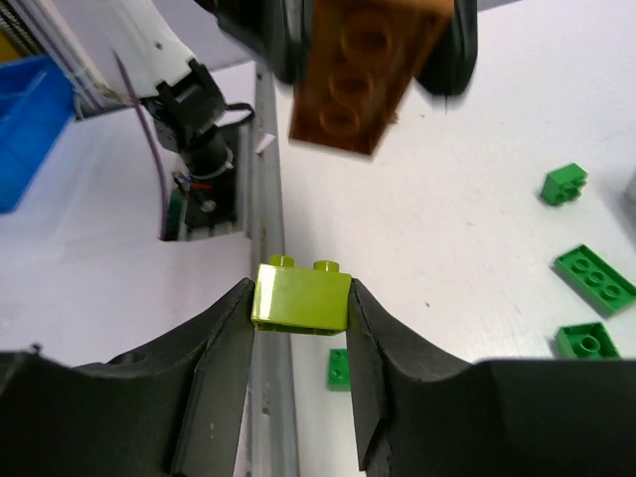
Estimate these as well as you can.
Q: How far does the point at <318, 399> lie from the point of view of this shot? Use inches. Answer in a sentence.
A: Seen from the camera, the point at <318, 399> lies at a depth of 13.3 in.
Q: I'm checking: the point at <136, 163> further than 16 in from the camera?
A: yes
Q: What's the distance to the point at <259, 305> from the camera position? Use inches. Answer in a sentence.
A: The point at <259, 305> has a depth from the camera of 5.0 in.
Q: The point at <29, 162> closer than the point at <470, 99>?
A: no
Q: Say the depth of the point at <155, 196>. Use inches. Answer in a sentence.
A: The z-distance from the camera to the point at <155, 196> is 21.9 in.
